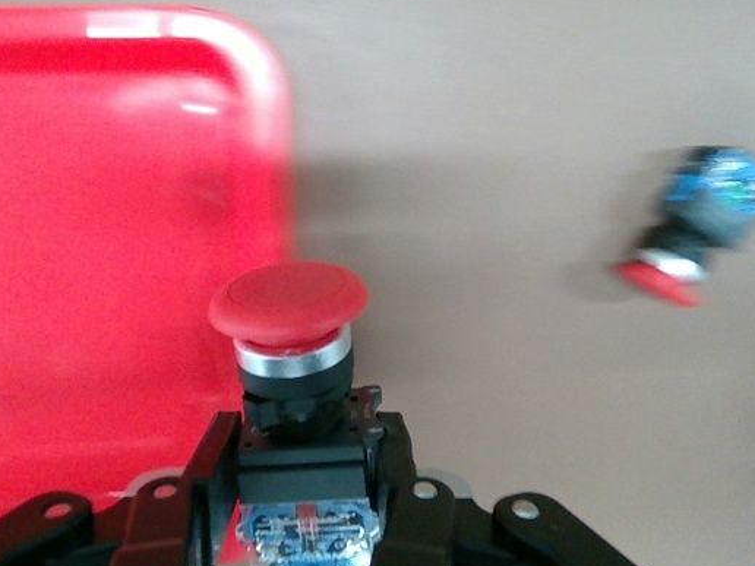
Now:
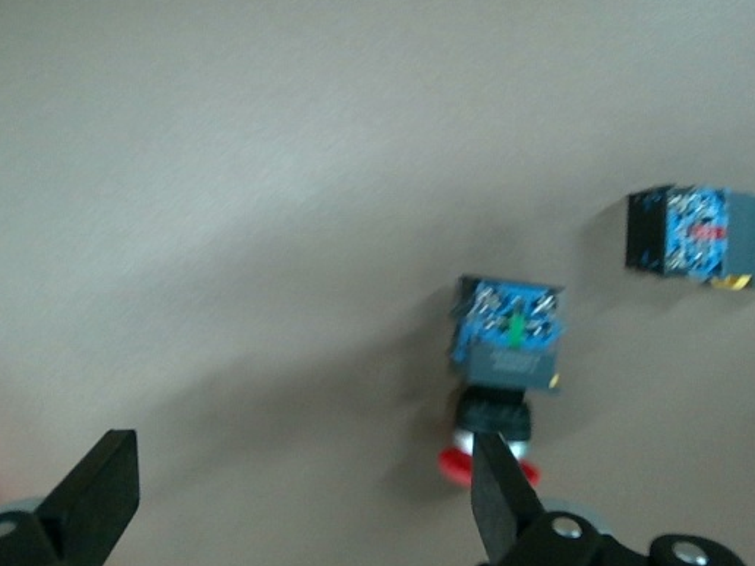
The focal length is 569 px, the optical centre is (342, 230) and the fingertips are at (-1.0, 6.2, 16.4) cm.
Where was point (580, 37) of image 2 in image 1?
out of view
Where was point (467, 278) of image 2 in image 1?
[706, 147]
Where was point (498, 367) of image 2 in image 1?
[705, 216]
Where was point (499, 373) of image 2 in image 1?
[704, 221]
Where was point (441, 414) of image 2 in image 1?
[623, 238]
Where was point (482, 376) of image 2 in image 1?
[693, 216]
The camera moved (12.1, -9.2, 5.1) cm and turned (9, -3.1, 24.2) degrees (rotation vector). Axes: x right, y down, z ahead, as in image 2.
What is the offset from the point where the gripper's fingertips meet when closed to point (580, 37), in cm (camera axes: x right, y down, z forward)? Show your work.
Match in image 1: out of view, so can't triangulate
Estimated depth ≈ 24.2 cm
Right of the camera = (x - centre x) * depth / focal length = (580 - 342) * 24.2 / 569 = 10.1 cm
Down from the camera = (y - centre y) * depth / focal length = (37 - 230) * 24.2 / 569 = -8.2 cm
From the fingertips = (right, down, depth) - fingertips = (10.1, -8.2, 24.2) - (-1.0, 6.2, 16.4) = (11.1, -14.4, 7.8) cm
Between the fingers? no
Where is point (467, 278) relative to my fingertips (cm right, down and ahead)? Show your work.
Match in image 1: (706, 147)
Lens distortion: small
Corrected for the turn = (706, 147) rotated by (-9, 3.1, -24.2) degrees = (689, 85)
Parallax in x = 689 - 467 = 222 px
Pixels from centre = 689 - 342 = 347 px
Depth = (focal length * move right - pixels from centre * move ahead) / parallax = (569 * 12.1 - 347 * 5.1) / 222 = (6884.9 - 1769.7) / 222 = 5115.2 / 222 = 23.0 cm
Right of the camera = (x - centre x) * depth / focal length = (467 - 342) * 23.0 / 569 = 5.1 cm
Down from the camera = (y - centre y) * depth / focal length = (278 - 230) * 23.0 / 569 = 1.9 cm
From the fingertips = (right, down, depth) - fingertips = (5.1, 1.9, 23.0) - (-1.0, 6.2, 16.4) = (6.1, -4.3, 6.6) cm
Between the fingers? no
